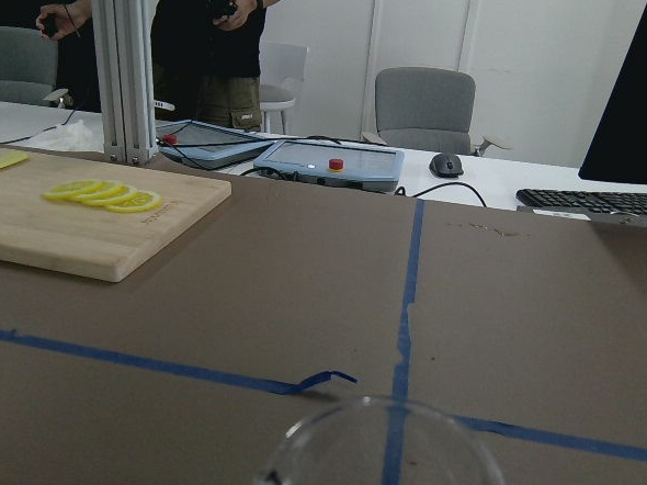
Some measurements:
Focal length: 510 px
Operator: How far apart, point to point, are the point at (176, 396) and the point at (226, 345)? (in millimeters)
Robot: around 58 millimeters
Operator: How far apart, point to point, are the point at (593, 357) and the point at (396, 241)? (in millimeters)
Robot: around 223 millimeters
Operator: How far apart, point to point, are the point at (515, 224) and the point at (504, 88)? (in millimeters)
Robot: around 1989 millimeters
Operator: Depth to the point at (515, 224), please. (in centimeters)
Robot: around 60.8 centimeters
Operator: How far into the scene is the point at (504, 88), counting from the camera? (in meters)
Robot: around 2.363 meters
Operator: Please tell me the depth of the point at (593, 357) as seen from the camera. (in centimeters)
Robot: around 37.4 centimeters
